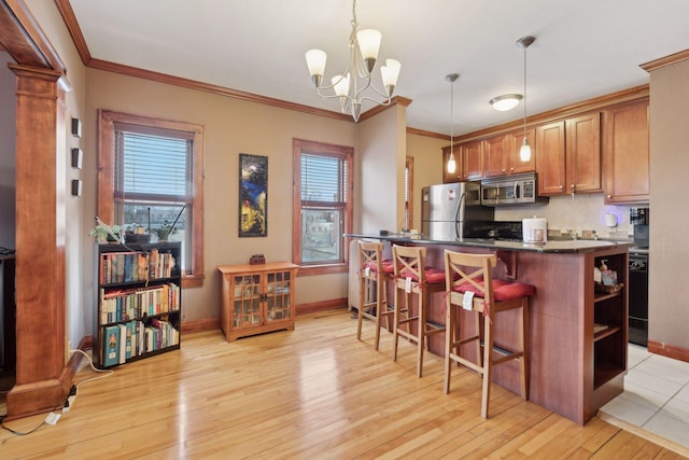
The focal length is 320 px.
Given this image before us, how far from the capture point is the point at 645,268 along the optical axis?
121 inches

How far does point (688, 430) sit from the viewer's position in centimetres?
183

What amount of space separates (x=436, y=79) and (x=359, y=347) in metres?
2.86

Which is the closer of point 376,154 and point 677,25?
point 677,25

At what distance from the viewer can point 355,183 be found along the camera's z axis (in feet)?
14.9

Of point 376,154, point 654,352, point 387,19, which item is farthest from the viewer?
point 376,154

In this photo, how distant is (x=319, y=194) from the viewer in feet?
14.2

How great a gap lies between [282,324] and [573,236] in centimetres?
379

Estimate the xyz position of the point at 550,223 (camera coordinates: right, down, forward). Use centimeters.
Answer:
(291, -9, 447)

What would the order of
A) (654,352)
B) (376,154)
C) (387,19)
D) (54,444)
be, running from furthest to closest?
(376,154), (654,352), (387,19), (54,444)

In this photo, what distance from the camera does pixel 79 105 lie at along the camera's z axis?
2.75 m

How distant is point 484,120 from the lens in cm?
459

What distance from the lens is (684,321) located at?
2736 mm

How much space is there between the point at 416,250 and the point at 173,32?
8.53 ft

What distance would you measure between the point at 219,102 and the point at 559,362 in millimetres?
3915

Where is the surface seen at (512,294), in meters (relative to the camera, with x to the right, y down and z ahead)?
(1.08, 0.41, 2.03)

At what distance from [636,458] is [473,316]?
1.13m

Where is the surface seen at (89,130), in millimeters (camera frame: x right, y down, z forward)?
(-2384, -927, 2965)

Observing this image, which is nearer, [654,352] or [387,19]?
[387,19]

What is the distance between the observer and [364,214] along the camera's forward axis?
4.46m

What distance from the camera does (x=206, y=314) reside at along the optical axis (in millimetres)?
3543

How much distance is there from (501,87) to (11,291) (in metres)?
4.92

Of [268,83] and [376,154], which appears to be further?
[376,154]
